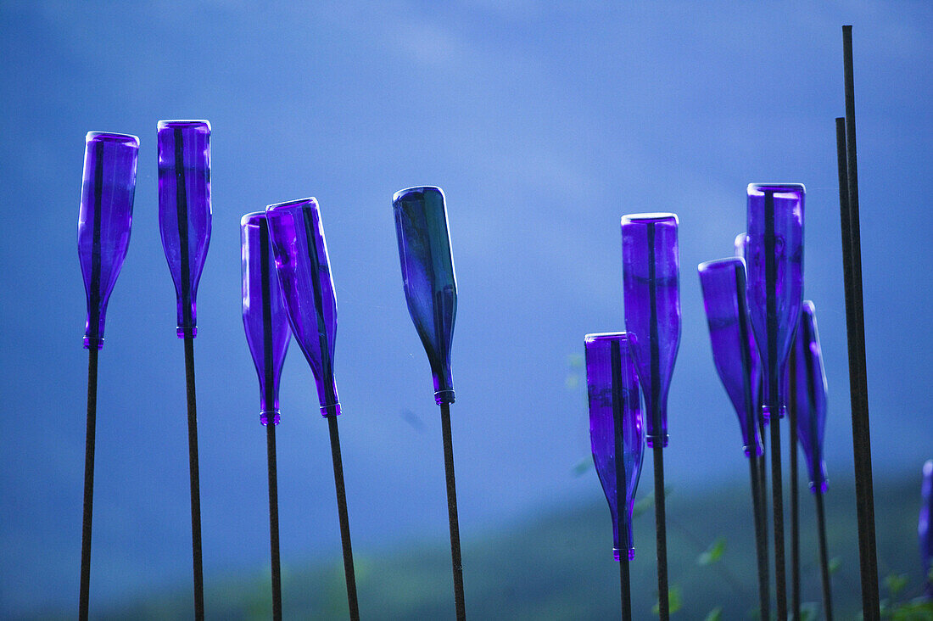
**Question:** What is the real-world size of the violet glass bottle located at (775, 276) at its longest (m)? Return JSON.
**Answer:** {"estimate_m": 0.31}

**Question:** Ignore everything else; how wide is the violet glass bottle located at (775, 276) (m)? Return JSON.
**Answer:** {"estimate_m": 0.07}

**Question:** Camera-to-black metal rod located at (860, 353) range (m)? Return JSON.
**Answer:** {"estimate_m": 1.80}

